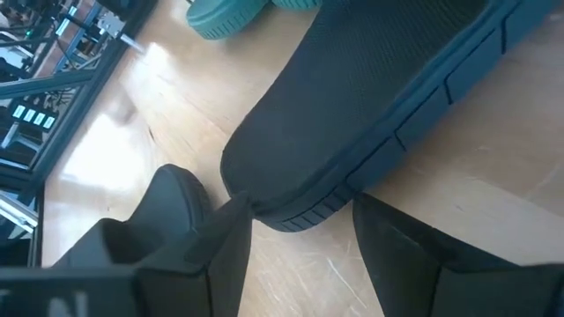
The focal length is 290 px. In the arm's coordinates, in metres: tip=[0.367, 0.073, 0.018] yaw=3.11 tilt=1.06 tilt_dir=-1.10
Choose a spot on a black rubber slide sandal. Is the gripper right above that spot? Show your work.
Black rubber slide sandal: at (370, 106)
Where the gripper would land: (307, 205)
Offset right in the image ≈ 0.032 m
Offset up in the image ≈ 0.029 m
Image right, in the arm's axes = (cos(yaw), sin(yaw)) = (cos(3.11), sin(3.11)) = (-1.000, 0.032)
Image up, in the arm's axes = (-sin(yaw), cos(yaw)) = (-0.032, -1.000)
Move = offset right · image right + offset up · image up = 0.032 · (-1.000, 0.032) + 0.029 · (-0.032, -1.000) = (-0.033, -0.028) m
Target = tip + move = (0.367, 0.073) + (-0.033, -0.028) = (0.334, 0.045) m
Distance to move = √((-0.033)² + (-0.028)²) = 0.043 m
Lined up (within 0.02 m)? 0.043 ≥ 0.02, so no
